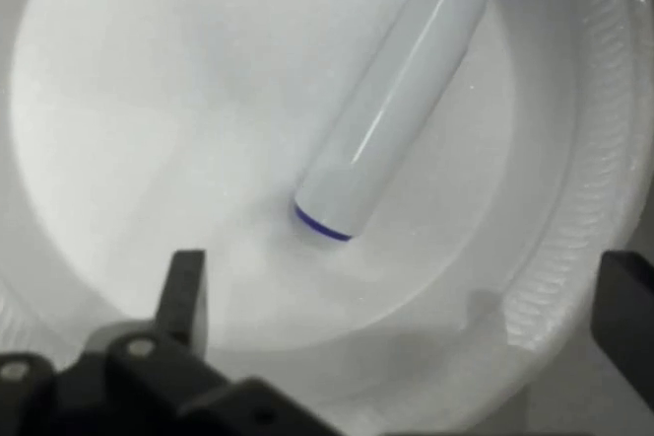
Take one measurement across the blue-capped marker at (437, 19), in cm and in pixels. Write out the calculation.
Real size: about 2.2 cm
Opposite edges: (407, 1), (470, 38)
Apparent size = sqrt((470 - 407)^2 + (38 - 1)^2) = 73 px
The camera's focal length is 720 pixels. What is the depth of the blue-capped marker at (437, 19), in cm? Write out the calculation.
Depth = focal length * real size / apparent size = 720 * 2.2 / 73 = 21.7 cm
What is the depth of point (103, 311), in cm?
22.1
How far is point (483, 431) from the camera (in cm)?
25.5
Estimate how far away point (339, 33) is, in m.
0.217
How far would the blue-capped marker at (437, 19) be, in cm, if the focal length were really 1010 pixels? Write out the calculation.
Depth = focal length * real size / apparent size = 1010 * 2.2 / 73 = 30.4 cm
